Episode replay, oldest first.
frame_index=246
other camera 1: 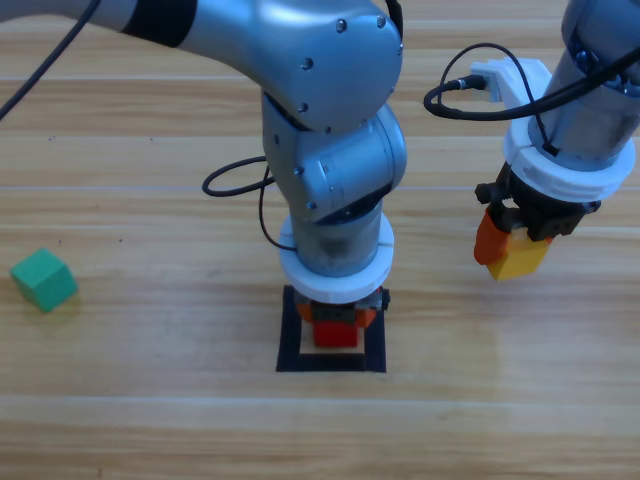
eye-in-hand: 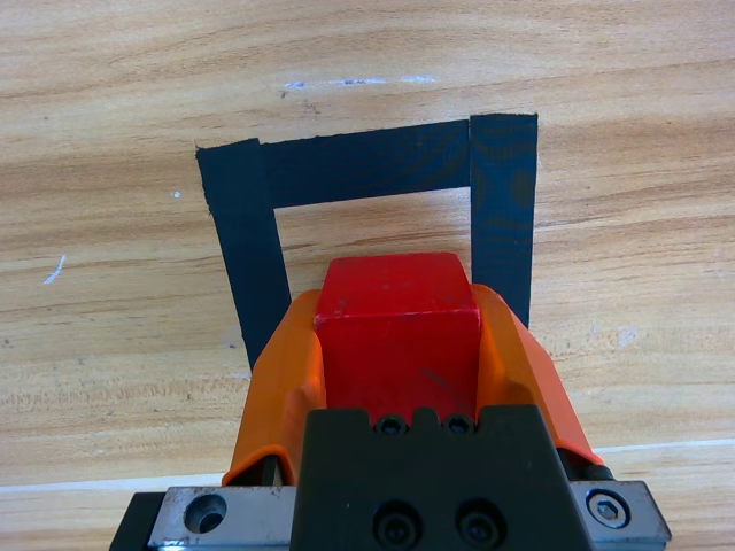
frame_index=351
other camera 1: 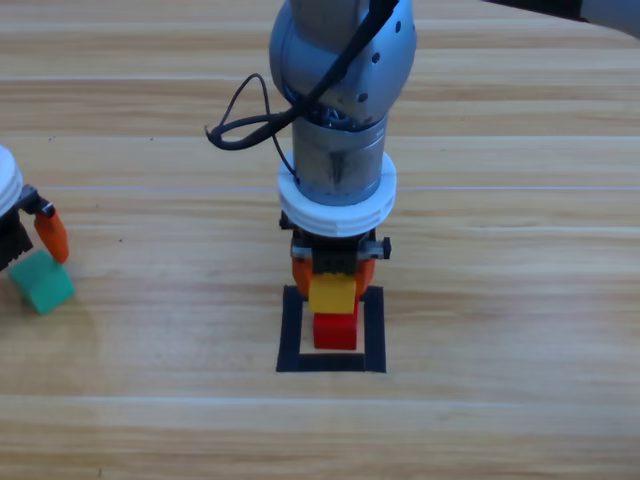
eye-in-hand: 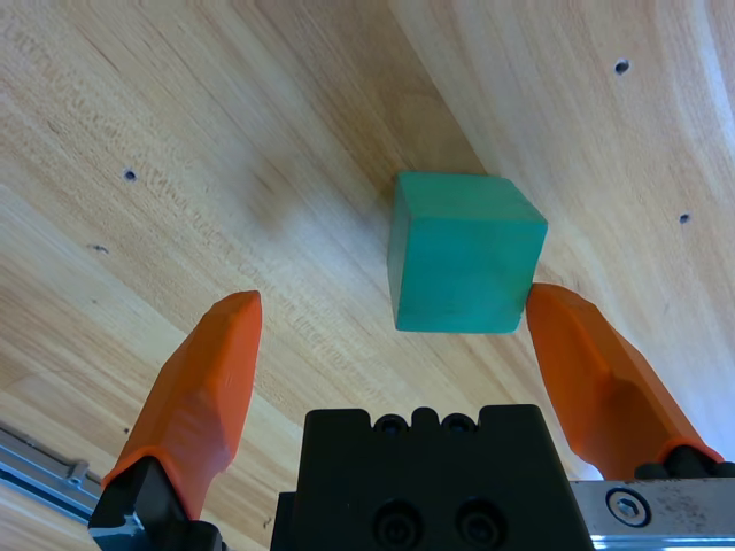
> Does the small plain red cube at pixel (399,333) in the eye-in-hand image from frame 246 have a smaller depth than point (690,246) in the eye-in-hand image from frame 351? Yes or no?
Yes
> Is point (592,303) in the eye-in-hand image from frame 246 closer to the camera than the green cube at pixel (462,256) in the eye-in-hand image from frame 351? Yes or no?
No
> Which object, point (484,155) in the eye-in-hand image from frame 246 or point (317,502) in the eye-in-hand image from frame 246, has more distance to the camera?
point (484,155) in the eye-in-hand image from frame 246
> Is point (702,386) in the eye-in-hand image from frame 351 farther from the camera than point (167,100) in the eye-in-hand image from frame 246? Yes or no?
Yes
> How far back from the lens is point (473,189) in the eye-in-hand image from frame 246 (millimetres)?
140
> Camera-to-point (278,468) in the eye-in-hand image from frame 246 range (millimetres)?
84
